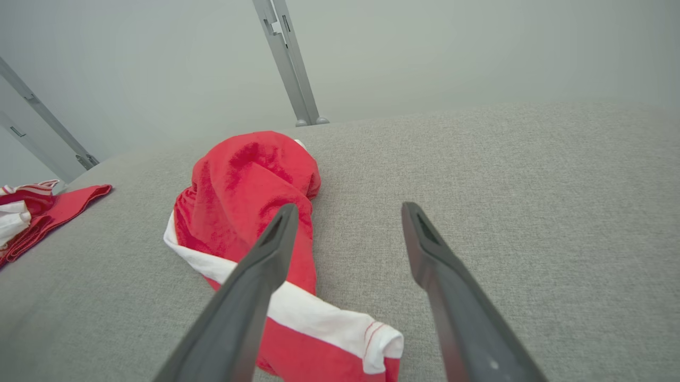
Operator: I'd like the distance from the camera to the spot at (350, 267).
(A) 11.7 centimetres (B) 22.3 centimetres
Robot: B
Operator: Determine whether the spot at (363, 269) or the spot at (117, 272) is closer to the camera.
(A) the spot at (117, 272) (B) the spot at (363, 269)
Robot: B
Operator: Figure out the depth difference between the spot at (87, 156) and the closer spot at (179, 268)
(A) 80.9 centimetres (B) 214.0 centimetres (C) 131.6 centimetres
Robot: A
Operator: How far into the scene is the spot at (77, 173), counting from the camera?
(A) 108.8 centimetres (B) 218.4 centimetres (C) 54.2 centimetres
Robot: A
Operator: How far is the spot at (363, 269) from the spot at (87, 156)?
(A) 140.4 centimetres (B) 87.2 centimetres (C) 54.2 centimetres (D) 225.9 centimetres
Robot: A
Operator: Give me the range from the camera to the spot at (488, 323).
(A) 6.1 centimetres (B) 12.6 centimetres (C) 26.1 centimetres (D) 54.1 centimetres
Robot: A
